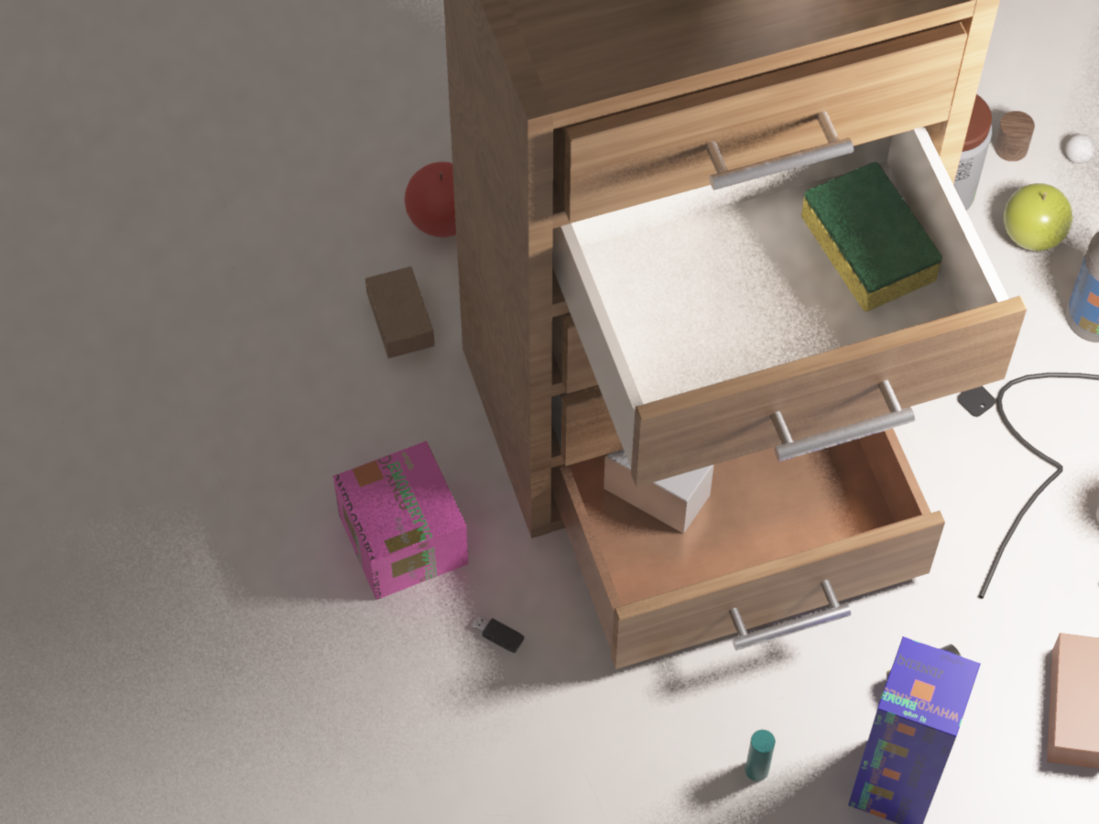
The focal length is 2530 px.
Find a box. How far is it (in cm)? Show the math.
Location: (401, 519)
Edge pixels: (378, 459), (425, 580)
Size in pixels = sqrt((425 - 378)**2 + (580 - 459)**2) = 130 px
Real size ~ 11.4 cm
Depth = focal length * real size / size in pixels = 2530 * 11.4 / 130 = 221.9 cm
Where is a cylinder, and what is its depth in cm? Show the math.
Location: (1014, 135)
Edge pixels: (1007, 161), (1020, 112)
Size in pixels = sqrt((1020 - 1007)**2 + (161 - 112)**2) = 51 px
Real size ~ 4.8 cm
Depth = focal length * real size / size in pixels = 2530 * 4.8 / 51 = 238.1 cm
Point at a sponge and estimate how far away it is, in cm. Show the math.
Location: (871, 236)
Edge pixels: (833, 179), (908, 292)
Size in pixels = sqrt((908 - 833)**2 + (292 - 179)**2) = 136 px
Real size ~ 10.4 cm
Depth = focal length * real size / size in pixels = 2530 * 10.4 / 136 = 193.5 cm
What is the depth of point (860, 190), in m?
1.909
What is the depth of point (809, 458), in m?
2.251
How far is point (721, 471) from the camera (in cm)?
224.4
